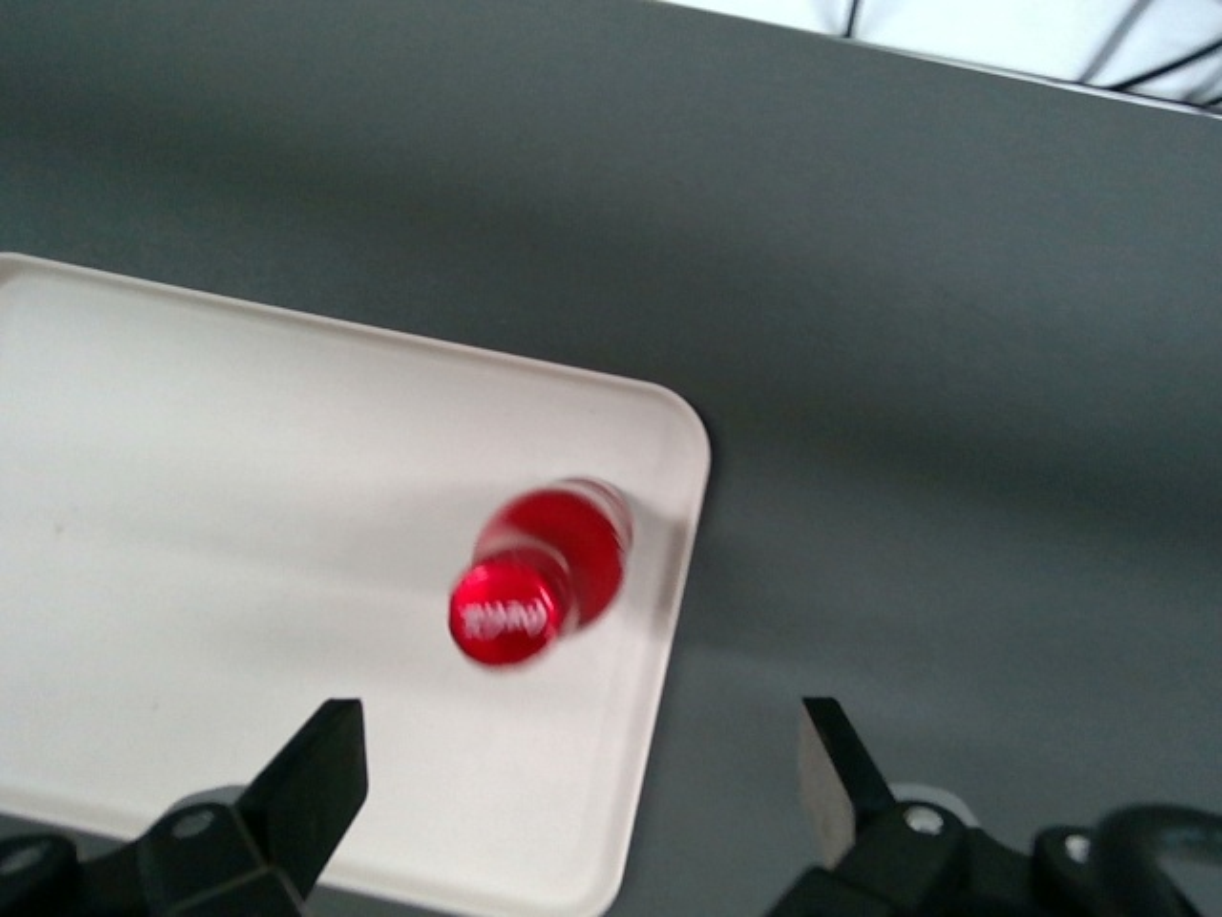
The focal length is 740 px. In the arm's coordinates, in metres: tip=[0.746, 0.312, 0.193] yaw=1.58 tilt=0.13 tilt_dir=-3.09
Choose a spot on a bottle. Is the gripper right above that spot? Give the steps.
Bottle: at (545, 572)
Spot straight below the gripper: (590, 636)
Error right in the picture ≈ -0.008 m
Error up in the picture ≈ 0.027 m
Picture right, in the arm's axes = (cos(yaw), sin(yaw)) = (cos(1.58), sin(1.58)) = (-0.009, 1.000)
Picture up, in the arm's axes = (-sin(yaw), cos(yaw)) = (-1.000, -0.009)
Move = error right × picture right + error up × picture up = -0.008 × (-0.009, 1.000) + 0.027 × (-1.000, -0.009) = (-0.027, -0.008) m
New position = tip + move = (0.746, 0.312) + (-0.027, -0.008) = (0.719, 0.304) m
Distance to move = √((-0.027)² + (-0.008)²) = 0.028 m
Lined up (within 0.02 m)? 0.028 ≥ 0.02, so no
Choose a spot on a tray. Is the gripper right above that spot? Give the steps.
Tray: at (249, 491)
Spot straight below the gripper: (590, 636)
Error right in the picture ≈ -0.174 m
Error up in the picture ≈ 0.043 m
Picture right, in the arm's axes = (cos(yaw), sin(yaw)) = (cos(1.58), sin(1.58)) = (-0.009, 1.000)
Picture up, in the arm's axes = (-sin(yaw), cos(yaw)) = (-1.000, -0.009)
Move = error right × picture right + error up × picture up = -0.174 × (-0.009, 1.000) + 0.043 × (-1.000, -0.009) = (-0.041, -0.174) m
New position = tip + move = (0.746, 0.312) + (-0.041, -0.174) = (0.705, 0.138) m
Distance to move = √((-0.041)² + (-0.174)²) = 0.179 m
Lined up (within 0.02 m)? 0.179 ≥ 0.02, so no
